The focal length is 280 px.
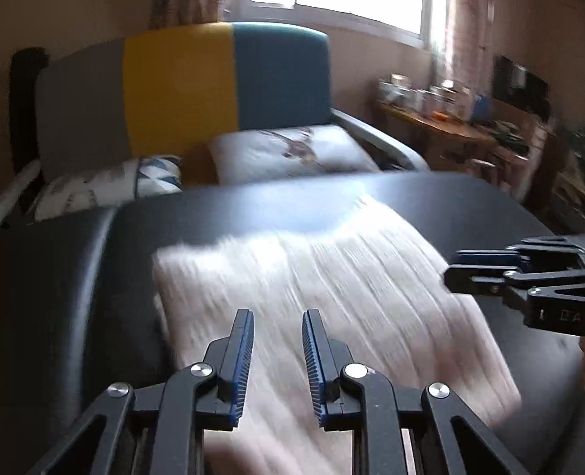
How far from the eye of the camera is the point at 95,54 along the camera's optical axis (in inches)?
22.88

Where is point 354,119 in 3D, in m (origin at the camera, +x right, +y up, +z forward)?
(0.233, 0.436, 0.949)

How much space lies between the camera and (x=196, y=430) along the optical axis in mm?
57

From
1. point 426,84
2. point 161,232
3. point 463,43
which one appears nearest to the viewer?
point 161,232

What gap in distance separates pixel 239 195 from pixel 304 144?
0.458 m

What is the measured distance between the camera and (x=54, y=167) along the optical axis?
677 mm

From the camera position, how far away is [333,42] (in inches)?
42.30

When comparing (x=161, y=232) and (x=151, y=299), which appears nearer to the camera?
(x=151, y=299)

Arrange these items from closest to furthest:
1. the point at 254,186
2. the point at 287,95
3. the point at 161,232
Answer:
the point at 161,232, the point at 254,186, the point at 287,95

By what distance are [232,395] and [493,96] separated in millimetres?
2369

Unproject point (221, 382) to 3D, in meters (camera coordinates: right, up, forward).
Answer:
(-0.021, -0.043, 0.072)

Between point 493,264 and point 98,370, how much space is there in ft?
1.072

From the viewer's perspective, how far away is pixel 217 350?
0.089 metres

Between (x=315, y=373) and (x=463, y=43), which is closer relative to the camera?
(x=315, y=373)

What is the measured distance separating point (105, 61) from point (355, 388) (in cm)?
102.2

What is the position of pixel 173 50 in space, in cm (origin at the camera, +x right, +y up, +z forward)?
(-36.9, 60.5, 68.2)

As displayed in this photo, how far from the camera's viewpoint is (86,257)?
287 millimetres

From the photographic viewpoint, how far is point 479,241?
1.254 ft

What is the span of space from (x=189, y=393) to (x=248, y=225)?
1.009 feet

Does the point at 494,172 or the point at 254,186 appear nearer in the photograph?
the point at 254,186

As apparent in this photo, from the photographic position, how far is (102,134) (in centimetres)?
71.0

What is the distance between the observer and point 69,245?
29.9 cm

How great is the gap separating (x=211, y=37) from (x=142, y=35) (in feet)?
0.766
